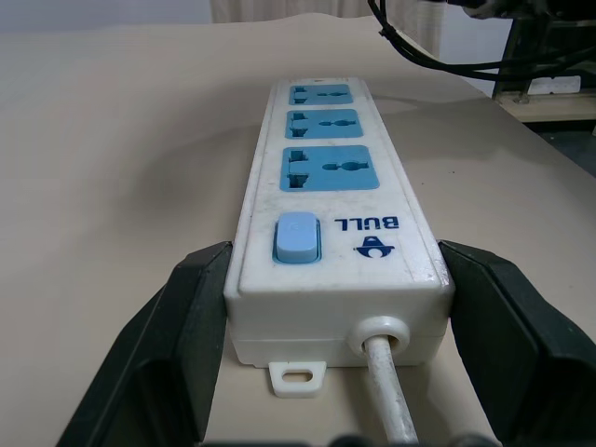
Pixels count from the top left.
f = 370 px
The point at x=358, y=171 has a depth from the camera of 13.1 cm.
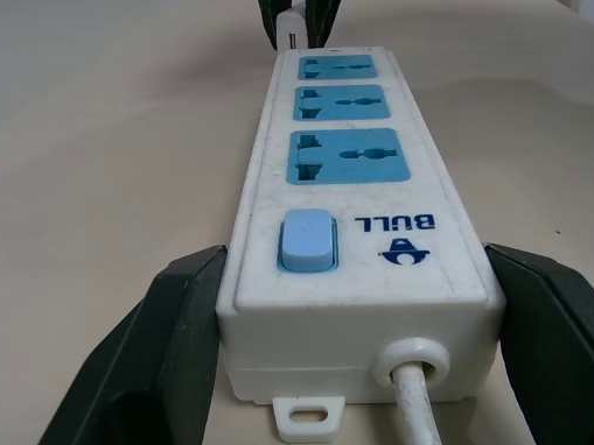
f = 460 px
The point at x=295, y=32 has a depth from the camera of 26.2 cm.
